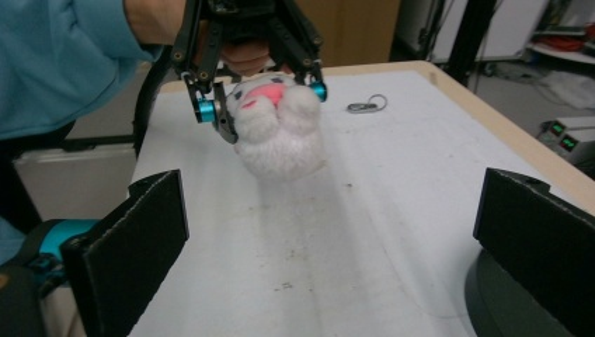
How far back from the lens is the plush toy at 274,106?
The camera is 16.1 cm from the plush toy at 274,106.
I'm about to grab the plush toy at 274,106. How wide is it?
roughly 4.2 cm
